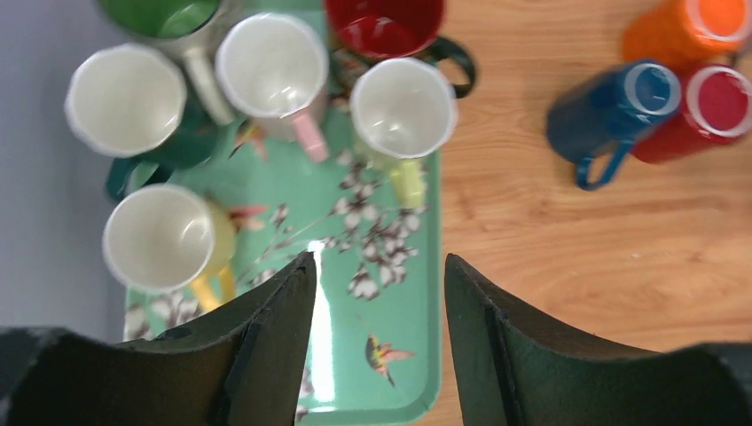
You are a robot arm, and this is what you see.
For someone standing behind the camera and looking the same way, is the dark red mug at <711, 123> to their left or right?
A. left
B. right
B.
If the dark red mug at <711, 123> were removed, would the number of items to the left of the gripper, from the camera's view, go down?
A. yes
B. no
B.
